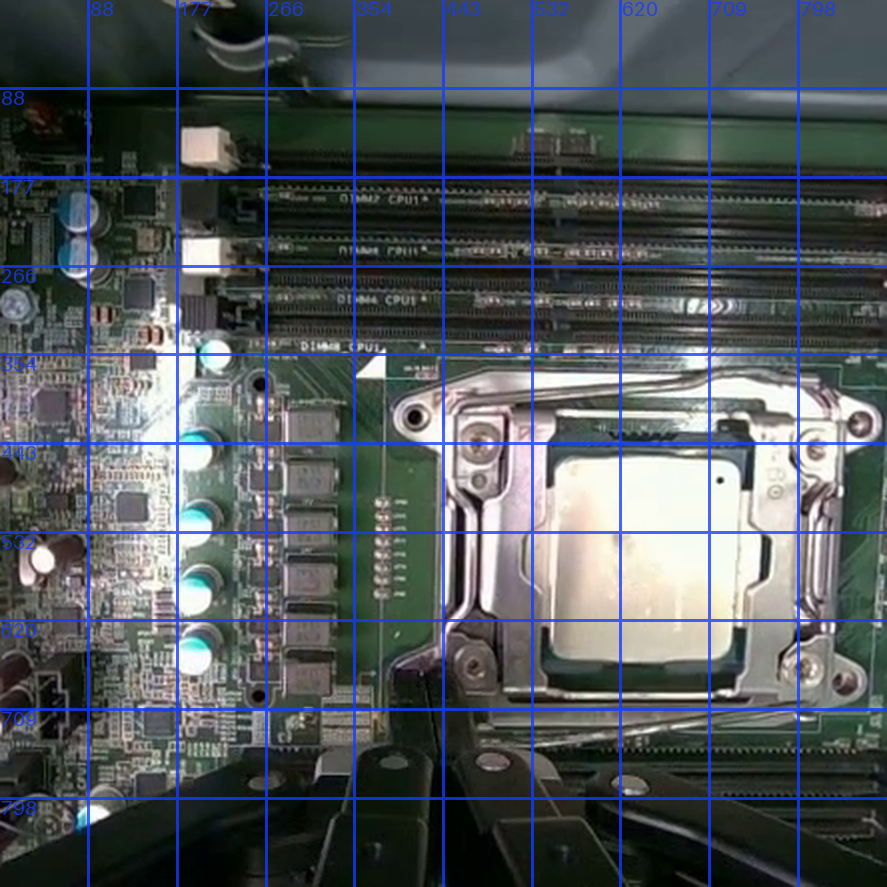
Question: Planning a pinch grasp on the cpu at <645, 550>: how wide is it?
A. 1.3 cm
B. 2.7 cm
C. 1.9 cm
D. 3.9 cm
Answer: D

